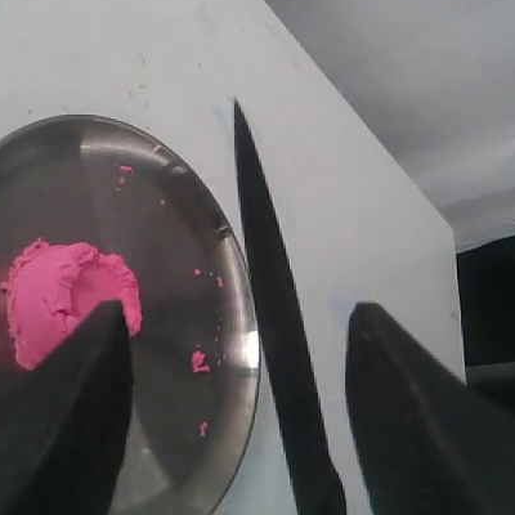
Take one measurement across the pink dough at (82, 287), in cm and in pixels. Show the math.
Physical span ≈ 6.9 cm
Edges: (6, 313), (131, 272)
Span in pixels = √((131 − 6)² + (313 − 272)²) = 132 px
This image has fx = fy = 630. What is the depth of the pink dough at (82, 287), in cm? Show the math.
Depth = focal length × physical span ÷ span in pixels = 630 × 6.9 ÷ 132 = 32.9 cm
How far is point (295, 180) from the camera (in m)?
0.636
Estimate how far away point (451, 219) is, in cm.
108.6
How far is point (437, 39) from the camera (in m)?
0.802
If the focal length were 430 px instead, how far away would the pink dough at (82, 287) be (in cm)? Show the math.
Depth = focal length × physical span ÷ span in pixels = 430 × 6.9 ÷ 132 = 22.5 cm
